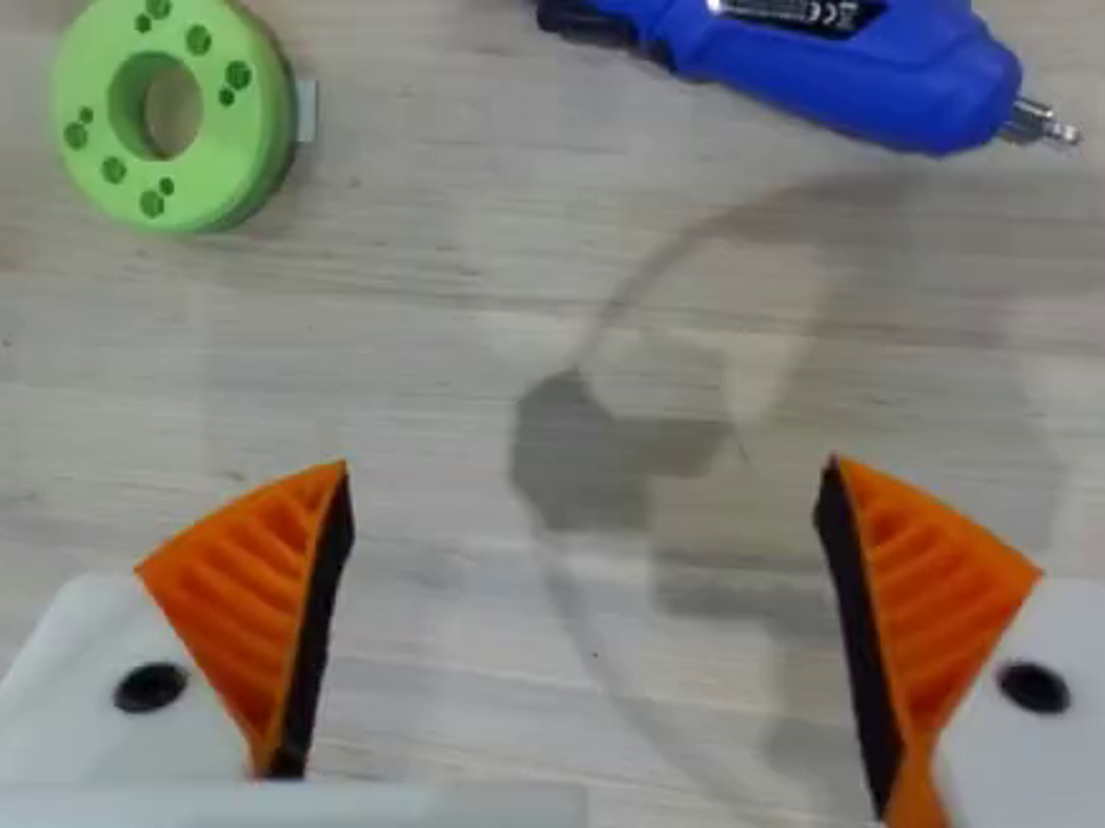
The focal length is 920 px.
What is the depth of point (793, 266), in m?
0.328
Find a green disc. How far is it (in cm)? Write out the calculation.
Position in the image: (185, 193)
Edges: (51, 116), (296, 116)
Size in pixels = 296 - 51 = 245 px
Actual size ≈ 9.1 cm
Depth = focal length × actual size / size in pixels = 920 × 9.1 / 245 = 34.2 cm
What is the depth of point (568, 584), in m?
0.362
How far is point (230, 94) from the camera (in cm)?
33.1
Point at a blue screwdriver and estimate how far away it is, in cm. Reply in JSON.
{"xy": [896, 71], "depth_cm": 27.6}
